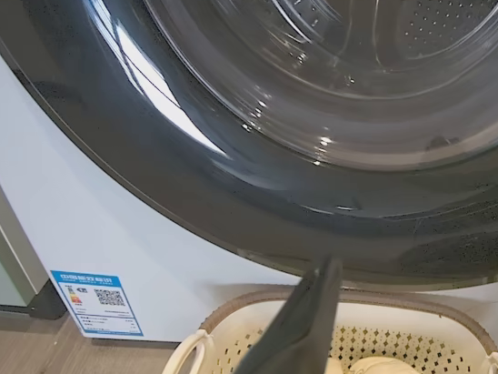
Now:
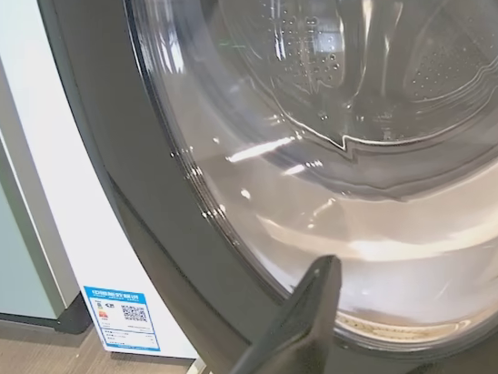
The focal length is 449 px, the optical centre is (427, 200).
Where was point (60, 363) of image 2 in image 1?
[37, 352]
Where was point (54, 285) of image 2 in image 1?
[21, 271]
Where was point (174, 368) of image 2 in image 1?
[160, 353]
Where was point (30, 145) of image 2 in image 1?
out of view
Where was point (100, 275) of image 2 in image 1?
[67, 258]
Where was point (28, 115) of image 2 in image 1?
out of view
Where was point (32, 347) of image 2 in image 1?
[6, 336]
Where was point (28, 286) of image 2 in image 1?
out of view
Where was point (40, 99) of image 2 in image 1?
out of view
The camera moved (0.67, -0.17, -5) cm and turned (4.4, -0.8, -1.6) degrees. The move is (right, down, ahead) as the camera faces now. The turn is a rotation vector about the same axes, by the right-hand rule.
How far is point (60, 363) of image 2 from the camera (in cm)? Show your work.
Same point in image 1: (37, 352)
Lens distortion: too large to triangulate
Estimated depth: about 57.4 cm
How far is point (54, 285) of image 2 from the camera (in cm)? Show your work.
Same point in image 1: (21, 271)
Lens distortion: too large to triangulate
Estimated depth: about 50.0 cm
